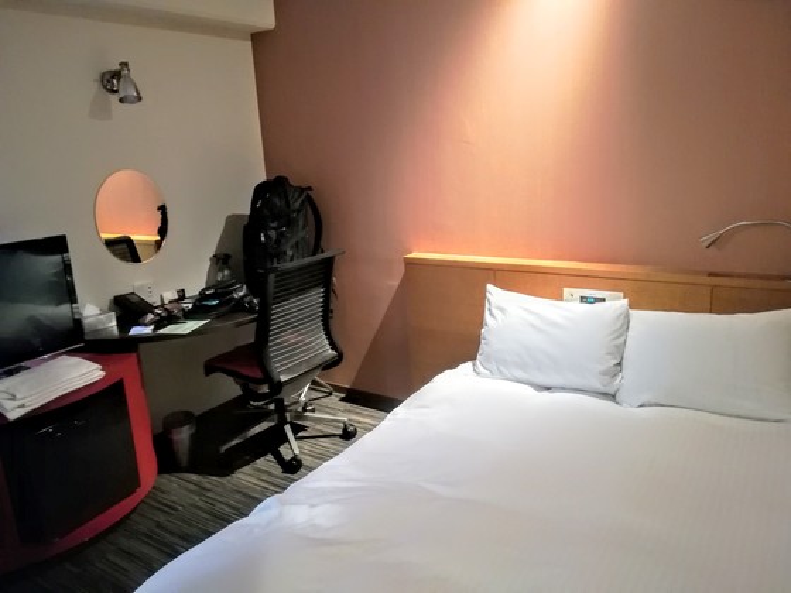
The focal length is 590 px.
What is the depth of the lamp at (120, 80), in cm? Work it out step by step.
Edges: (120, 62), (137, 103)
Actual span across the line of sight ≈ 20.2 cm
Span in pixels = √((137 − 120)² + (103 − 62)²) = 44 px
Depth = focal length × actual span / span in pixels = 590 × 20.2 / 44 = 270.9 cm
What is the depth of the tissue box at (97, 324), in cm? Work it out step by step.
Edges: (83, 325), (116, 319)
Actual span across the line of sight ≈ 15.4 cm
Span in pixels = √((116 − 83)² + (325 − 319)²) = 34 px
Depth = focal length × actual span / span in pixels = 590 × 15.4 / 34 = 267.2 cm
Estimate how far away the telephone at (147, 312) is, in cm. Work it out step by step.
Edges: (114, 308), (184, 309)
Actual span across the line of sight ≈ 33.2 cm
Span in pixels = √((184 − 114)² + (309 − 308)²) = 70 px
Depth = focal length × actual span / span in pixels = 590 × 33.2 / 70 = 279.8 cm
